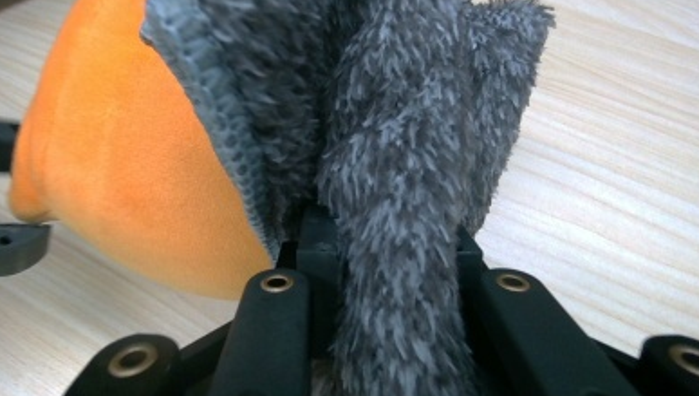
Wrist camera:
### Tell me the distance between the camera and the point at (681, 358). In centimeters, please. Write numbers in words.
six centimetres

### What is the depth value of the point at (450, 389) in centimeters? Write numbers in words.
six centimetres

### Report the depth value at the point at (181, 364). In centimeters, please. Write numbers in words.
six centimetres

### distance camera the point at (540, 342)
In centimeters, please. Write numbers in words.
six centimetres

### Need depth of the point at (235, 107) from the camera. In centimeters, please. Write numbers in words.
seven centimetres

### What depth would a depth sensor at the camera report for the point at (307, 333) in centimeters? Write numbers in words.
six centimetres

